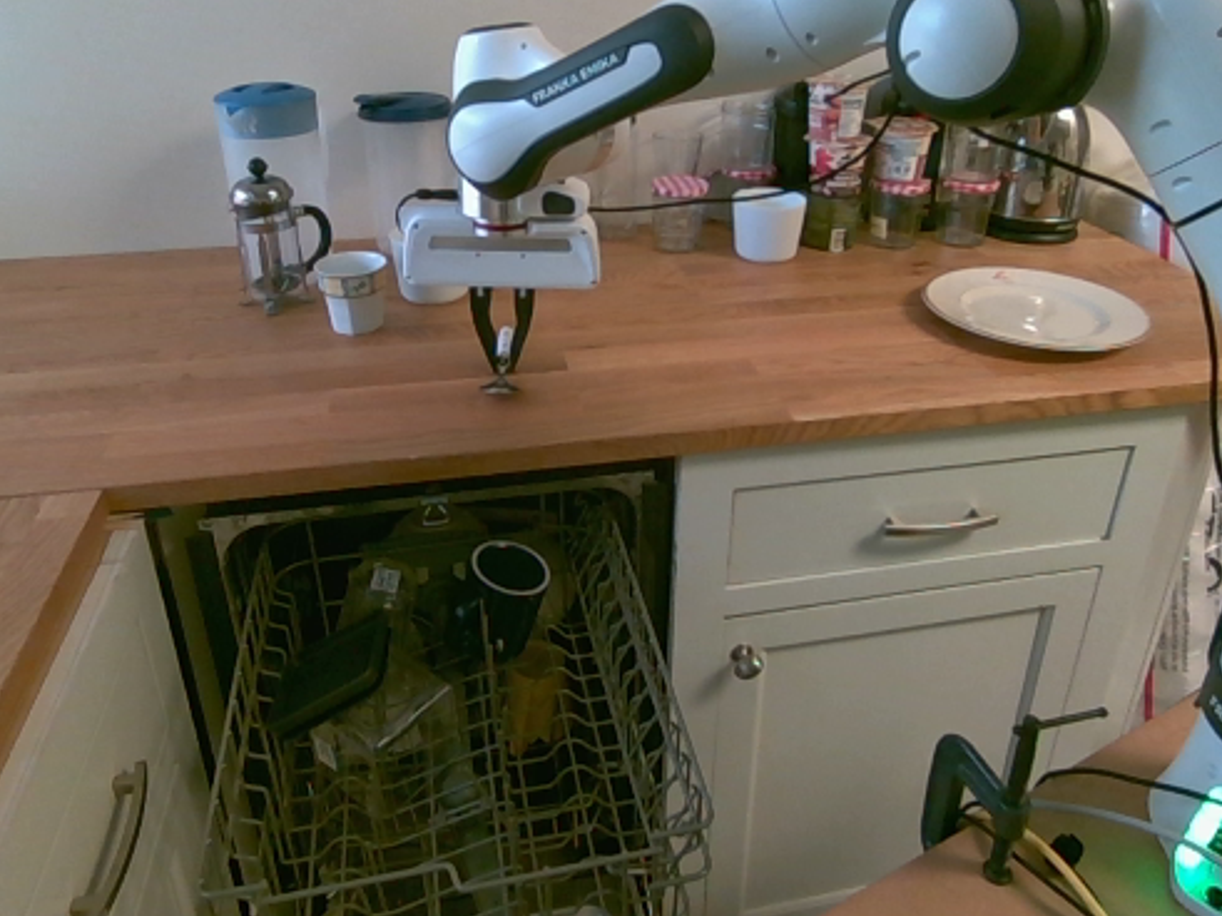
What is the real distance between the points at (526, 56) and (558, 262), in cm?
20.6
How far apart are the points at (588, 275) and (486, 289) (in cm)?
10.7
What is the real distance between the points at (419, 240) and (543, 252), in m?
0.125
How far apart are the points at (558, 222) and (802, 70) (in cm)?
31.6
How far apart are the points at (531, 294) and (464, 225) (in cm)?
9.9
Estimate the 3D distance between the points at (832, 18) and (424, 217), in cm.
46.1
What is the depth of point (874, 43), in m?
0.686
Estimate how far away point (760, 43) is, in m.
0.707
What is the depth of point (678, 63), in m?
0.713
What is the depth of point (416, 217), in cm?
98.5
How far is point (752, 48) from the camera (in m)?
0.710
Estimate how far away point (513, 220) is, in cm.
97.3
